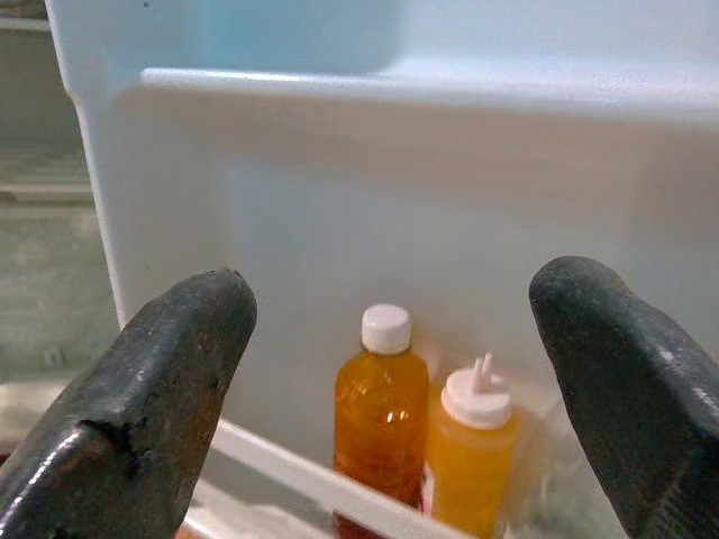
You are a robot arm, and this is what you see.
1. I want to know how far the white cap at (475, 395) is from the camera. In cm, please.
23.8 centimetres.
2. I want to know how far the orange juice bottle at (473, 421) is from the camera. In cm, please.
23.6 centimetres.
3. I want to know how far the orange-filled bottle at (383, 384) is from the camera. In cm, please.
25.6 centimetres.
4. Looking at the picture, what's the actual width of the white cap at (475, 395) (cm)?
3.4 centimetres.
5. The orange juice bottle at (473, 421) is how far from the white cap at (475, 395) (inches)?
0.5 inches.
